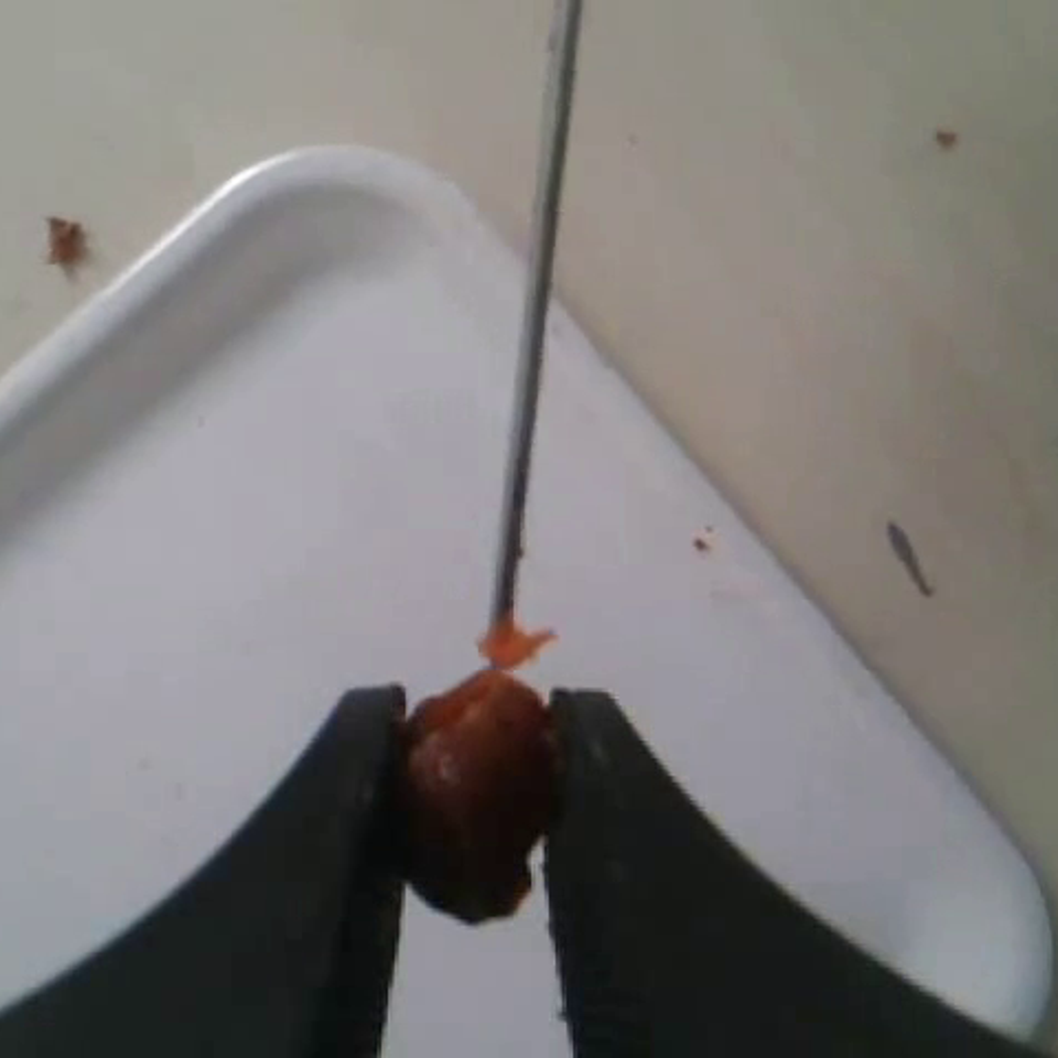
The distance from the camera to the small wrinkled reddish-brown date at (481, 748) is 0.11 m.
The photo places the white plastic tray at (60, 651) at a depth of 0.19 m.
